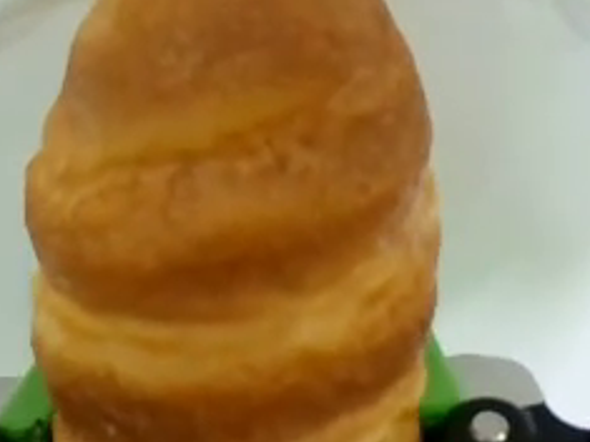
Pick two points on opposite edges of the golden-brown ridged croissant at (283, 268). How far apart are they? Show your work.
Physical size ≈ 4.5 cm
Edge pixels: (38, 268), (438, 268)
Size in pixels = 438 - 38 = 400 px
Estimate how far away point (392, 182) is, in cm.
9.4
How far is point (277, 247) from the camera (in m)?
0.090
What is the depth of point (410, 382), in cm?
9.9
